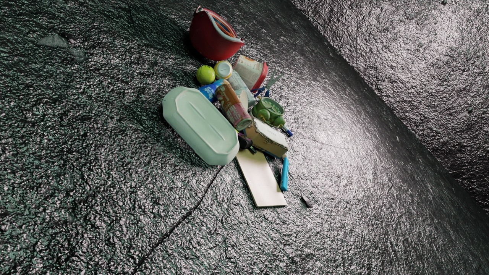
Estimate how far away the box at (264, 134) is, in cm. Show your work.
Edge pixels: (246, 128), (287, 151)
Physical size: about 16.0 cm
Apparent size = sqrt((287 - 246)^2 + (151 - 128)^2) = 47 px
Focal length: about 350 px
Distance from the camera = focal length * physical size / apparent size = 350 * 16.0 / 47 = 119.1 cm
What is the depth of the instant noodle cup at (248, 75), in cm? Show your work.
Edge pixels: (235, 62), (264, 79)
Physical size: about 13.4 cm
Apparent size = sqrt((264 - 235)^2 + (79 - 62)^2) = 34 px
Distance from the camera = focal length * physical size / apparent size = 350 * 13.4 / 34 = 137.9 cm
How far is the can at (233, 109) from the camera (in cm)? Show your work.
Edge pixels: (224, 83), (247, 127)
Physical size: about 15.1 cm
Apparent size = sqrt((247 - 224)^2 + (127 - 83)^2) = 50 px
Distance from the camera = focal length * physical size / apparent size = 350 * 15.1 / 50 = 105.7 cm
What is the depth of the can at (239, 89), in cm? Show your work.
Edge pixels: (231, 75), (252, 106)
Physical size: about 14.1 cm
Apparent size = sqrt((252 - 231)^2 + (106 - 75)^2) = 37 px
Distance from the camera = focal length * physical size / apparent size = 350 * 14.1 / 37 = 133.4 cm
